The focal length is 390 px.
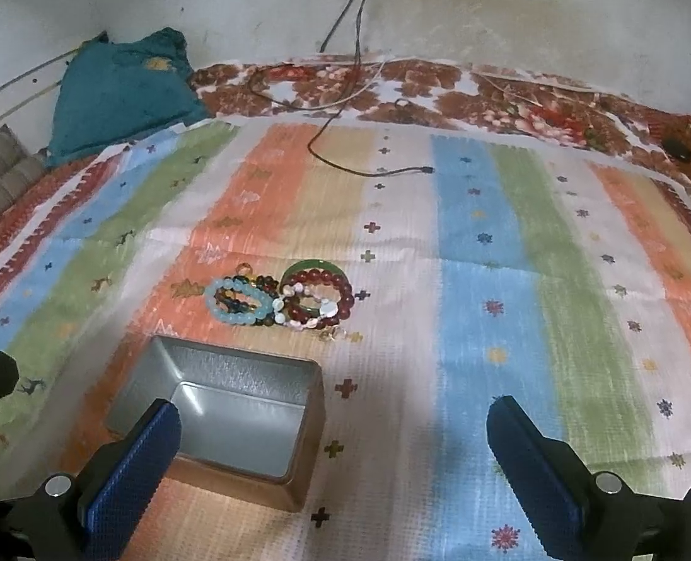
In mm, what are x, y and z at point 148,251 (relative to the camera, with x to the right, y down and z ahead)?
(-255, -40, 458)

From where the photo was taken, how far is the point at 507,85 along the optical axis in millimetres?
843

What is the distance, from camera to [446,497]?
24.3cm

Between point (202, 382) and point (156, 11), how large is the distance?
1.23 m

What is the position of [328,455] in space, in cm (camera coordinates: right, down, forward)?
(-1.2, 13.3, 27.4)

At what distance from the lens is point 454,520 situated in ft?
0.75

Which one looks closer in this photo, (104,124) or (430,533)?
(430,533)

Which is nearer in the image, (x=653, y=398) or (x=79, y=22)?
(x=653, y=398)

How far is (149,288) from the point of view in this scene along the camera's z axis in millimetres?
407

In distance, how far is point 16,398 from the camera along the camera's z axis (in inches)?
11.26

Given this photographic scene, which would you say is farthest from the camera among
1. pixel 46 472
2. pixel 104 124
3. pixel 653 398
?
pixel 104 124

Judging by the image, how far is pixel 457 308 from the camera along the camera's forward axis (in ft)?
1.25

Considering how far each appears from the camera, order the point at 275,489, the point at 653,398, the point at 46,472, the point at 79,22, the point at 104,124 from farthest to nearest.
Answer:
1. the point at 79,22
2. the point at 104,124
3. the point at 653,398
4. the point at 46,472
5. the point at 275,489

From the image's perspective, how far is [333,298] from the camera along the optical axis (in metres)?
0.40

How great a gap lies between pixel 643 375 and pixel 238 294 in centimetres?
44.9

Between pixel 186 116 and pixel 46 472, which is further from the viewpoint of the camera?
pixel 186 116

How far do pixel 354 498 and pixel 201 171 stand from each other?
1.846ft

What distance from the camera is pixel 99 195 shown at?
0.59 m

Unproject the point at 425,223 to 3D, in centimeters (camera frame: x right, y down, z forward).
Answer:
(10.3, -7.4, 49.0)

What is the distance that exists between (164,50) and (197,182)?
2.412 ft

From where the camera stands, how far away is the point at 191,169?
0.62 metres

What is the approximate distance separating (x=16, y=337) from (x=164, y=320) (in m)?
0.23

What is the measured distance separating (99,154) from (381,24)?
0.79m
